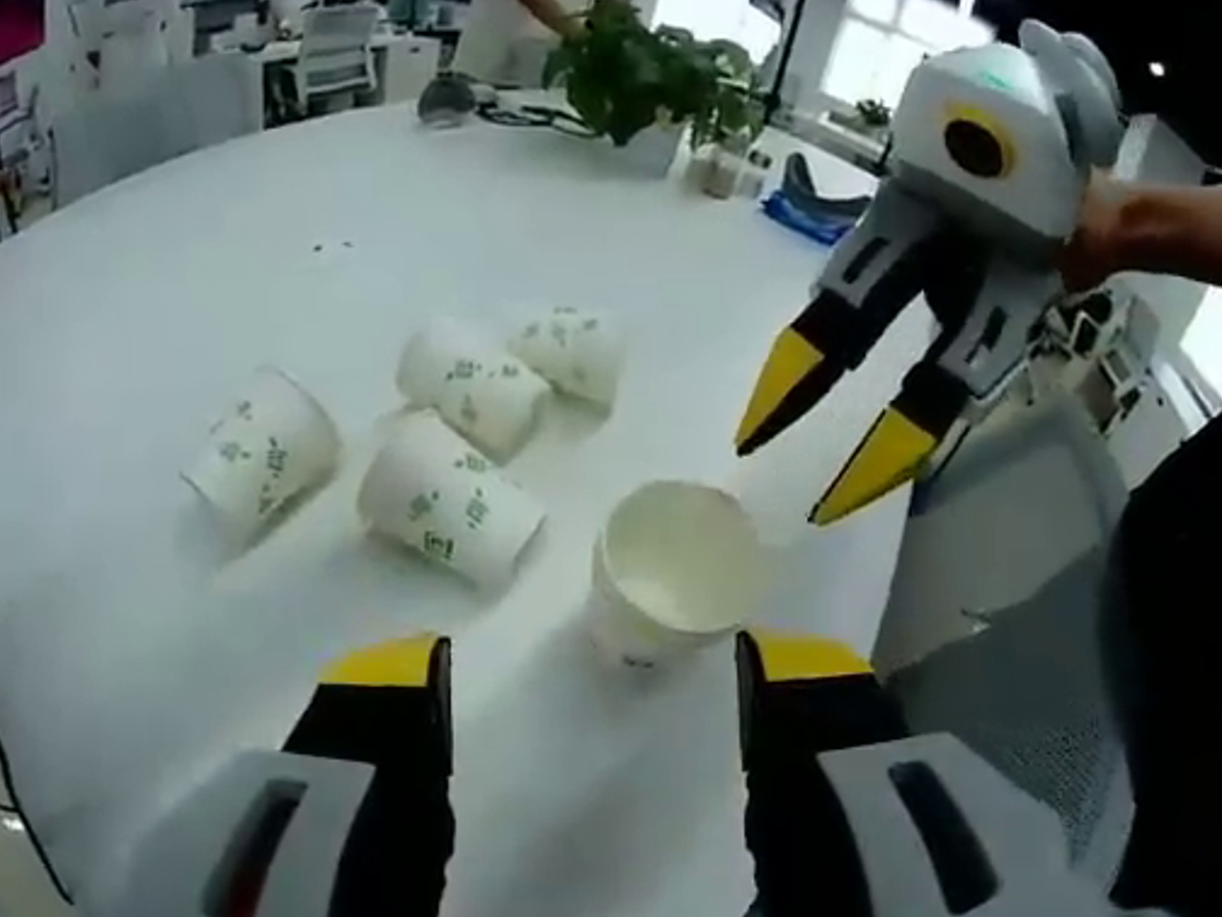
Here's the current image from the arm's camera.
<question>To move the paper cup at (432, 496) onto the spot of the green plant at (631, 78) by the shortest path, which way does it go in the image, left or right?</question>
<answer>right</answer>
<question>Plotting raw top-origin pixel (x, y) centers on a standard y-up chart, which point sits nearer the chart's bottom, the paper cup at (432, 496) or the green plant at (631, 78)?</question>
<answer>the green plant</answer>
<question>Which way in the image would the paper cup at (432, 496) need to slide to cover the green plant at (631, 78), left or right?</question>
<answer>right</answer>
